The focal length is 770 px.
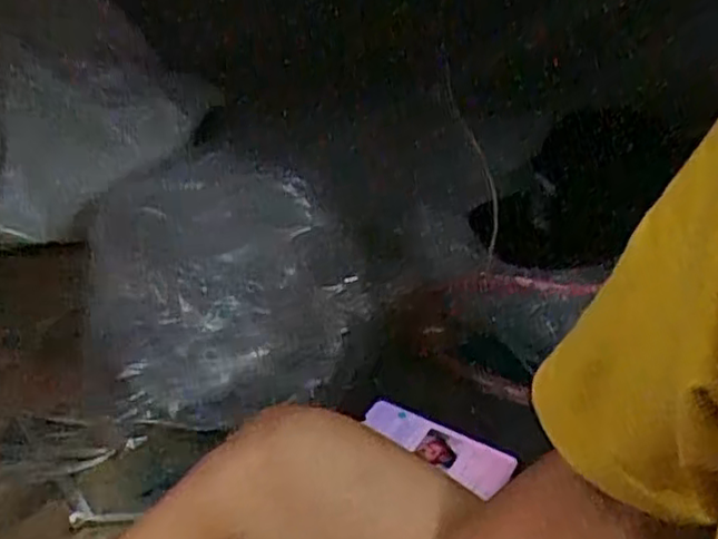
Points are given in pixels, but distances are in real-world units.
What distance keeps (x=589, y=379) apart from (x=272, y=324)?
453 millimetres

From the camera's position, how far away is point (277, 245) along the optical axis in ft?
2.661

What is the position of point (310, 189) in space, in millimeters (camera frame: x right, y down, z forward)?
(-51, -82, 788)

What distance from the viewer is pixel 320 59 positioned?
0.554 metres

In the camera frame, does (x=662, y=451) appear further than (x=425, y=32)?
No

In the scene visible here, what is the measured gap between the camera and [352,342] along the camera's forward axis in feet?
2.505

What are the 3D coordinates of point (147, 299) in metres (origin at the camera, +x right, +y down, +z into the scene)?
(-0.211, 0.029, 0.763)

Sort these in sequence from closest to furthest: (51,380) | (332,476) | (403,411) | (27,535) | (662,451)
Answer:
(662,451)
(332,476)
(27,535)
(51,380)
(403,411)

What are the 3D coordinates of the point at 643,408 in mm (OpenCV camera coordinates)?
(121, 59, 328)

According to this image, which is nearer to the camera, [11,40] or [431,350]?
[11,40]

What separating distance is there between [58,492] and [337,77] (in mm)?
447

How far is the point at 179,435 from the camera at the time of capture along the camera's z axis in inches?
29.21

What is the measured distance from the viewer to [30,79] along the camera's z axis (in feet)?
2.001

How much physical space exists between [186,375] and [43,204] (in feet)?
1.006

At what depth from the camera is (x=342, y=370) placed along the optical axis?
772 mm

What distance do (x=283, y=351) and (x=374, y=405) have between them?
111mm

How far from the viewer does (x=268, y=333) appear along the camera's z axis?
0.757m

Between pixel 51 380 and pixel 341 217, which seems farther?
pixel 341 217

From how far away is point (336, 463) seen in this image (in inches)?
19.53

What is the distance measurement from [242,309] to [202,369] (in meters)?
0.074

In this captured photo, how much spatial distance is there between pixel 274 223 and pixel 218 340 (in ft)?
0.462

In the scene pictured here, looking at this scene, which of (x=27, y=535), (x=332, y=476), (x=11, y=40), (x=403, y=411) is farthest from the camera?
(x=403, y=411)

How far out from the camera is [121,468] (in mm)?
718
